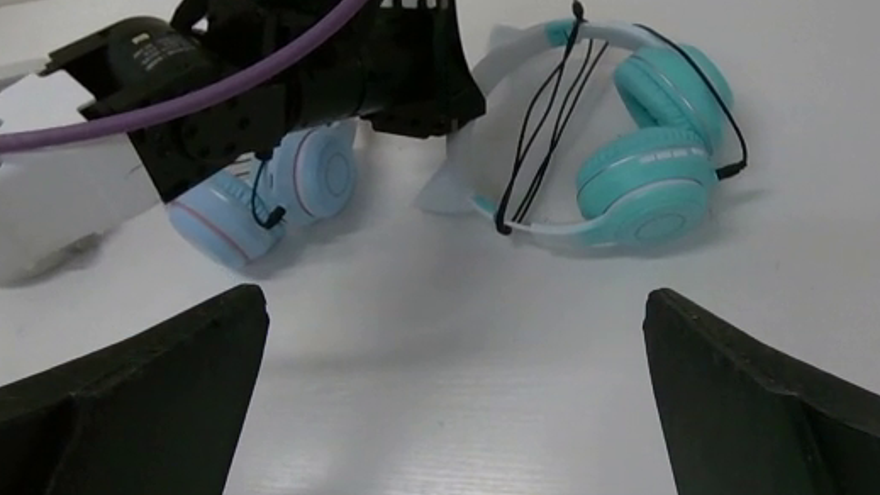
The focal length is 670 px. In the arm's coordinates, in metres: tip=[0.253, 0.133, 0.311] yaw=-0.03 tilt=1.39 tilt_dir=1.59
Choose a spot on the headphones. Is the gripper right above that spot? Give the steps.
Headphones: at (234, 217)
Going straight down, the gripper lands at: (608, 485)
Gap right in the image ≈ -0.242 m
Gap up in the image ≈ 0.179 m
Image right, in the arm's axes = (cos(yaw), sin(yaw)) = (cos(-0.03), sin(-0.03)) = (1.000, -0.030)
Image up, in the arm's axes = (-sin(yaw), cos(yaw)) = (0.030, 1.000)
Move = gap right × image right + gap up × image up = -0.242 × (1.000, -0.030) + 0.179 × (0.030, 1.000) = (-0.237, 0.186) m
Target = tip + move = (0.253, 0.133) + (-0.237, 0.186) = (0.016, 0.319) m
Length of the move = √((-0.237)² + 0.186²) = 0.301 m
Lined up (within 0.02 m)? 0.301 ≥ 0.02, so no
